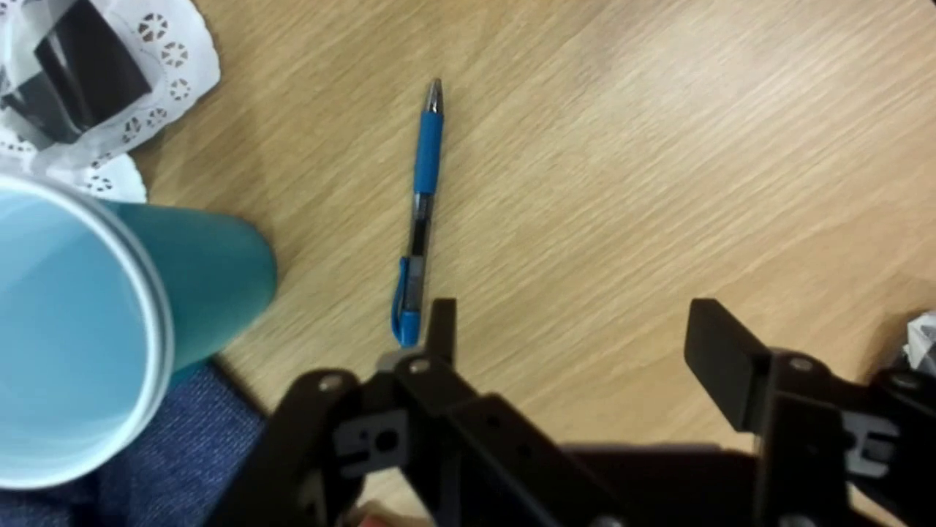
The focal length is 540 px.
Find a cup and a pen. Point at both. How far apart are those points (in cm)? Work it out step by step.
Cup: pixel (137, 282), depth ≈ 15.6 cm
Pen: pixel (407, 298), depth ≈ 27.0 cm
Offset across the image ≈ 6.6 cm
Depth offset = 27.0 - 15.6 = 11.4 cm
Total distance = sqrt(offset across the image^2 + depth offset^2) = sqrt(6.6^2 + 11.4^2) = 13.2 cm
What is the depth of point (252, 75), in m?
0.260
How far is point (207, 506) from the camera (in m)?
0.301
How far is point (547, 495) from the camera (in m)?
0.074
